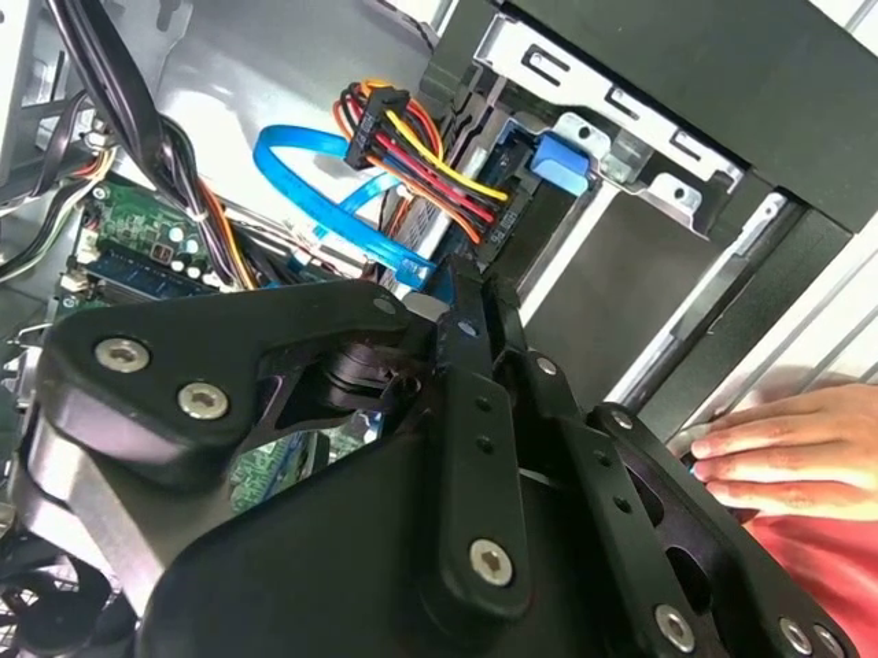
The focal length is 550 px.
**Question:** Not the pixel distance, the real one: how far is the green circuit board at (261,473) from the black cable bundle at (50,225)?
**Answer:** Roughly 8.1 inches.

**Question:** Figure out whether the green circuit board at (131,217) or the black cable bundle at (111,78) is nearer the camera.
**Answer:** The black cable bundle.

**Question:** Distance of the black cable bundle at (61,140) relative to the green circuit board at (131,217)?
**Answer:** Roughly 3.4 inches.

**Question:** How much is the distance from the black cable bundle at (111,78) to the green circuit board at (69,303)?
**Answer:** Roughly 7.8 inches.

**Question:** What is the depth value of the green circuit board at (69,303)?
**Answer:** Roughly 12.5 inches.

